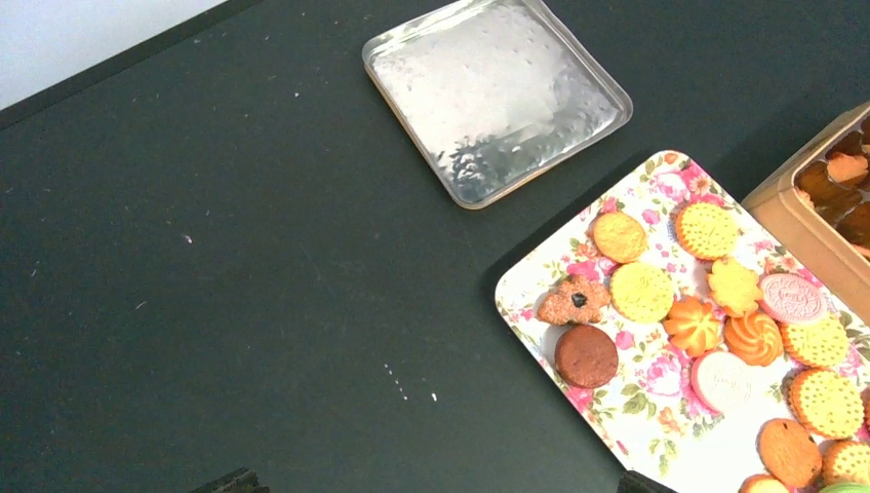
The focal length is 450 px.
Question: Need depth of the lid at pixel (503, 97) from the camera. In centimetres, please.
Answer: Around 39.5 cm.

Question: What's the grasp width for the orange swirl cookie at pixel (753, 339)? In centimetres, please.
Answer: I'd estimate 3.9 cm.

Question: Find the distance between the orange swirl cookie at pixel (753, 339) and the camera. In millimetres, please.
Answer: 324 mm, roughly.

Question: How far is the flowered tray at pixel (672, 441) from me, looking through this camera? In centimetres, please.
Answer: I'd estimate 31.3 cm.

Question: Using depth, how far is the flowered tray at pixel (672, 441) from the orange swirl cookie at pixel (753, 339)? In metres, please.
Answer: Best guess: 0.096 m.

